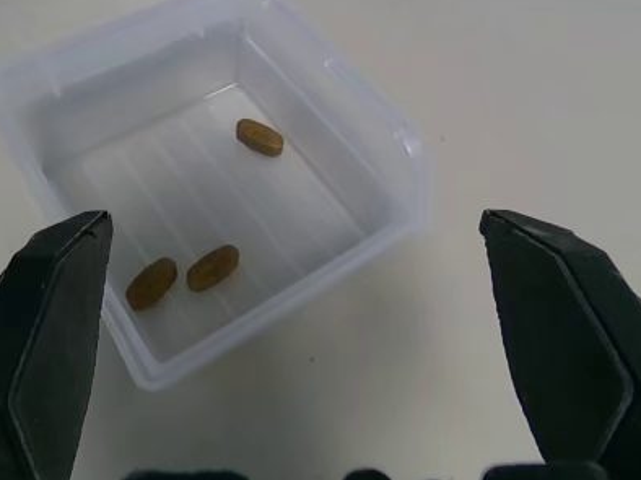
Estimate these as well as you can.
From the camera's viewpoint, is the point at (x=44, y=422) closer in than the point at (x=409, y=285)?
Yep
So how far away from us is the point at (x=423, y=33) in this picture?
It's roughly 9.6 in from the lens.
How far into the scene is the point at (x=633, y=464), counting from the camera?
That's 3.4 in.
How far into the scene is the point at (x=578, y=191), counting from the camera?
8.2 in.
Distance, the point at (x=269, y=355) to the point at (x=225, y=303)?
0.7 in or so.
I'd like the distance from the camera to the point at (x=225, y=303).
7.0 in or so.
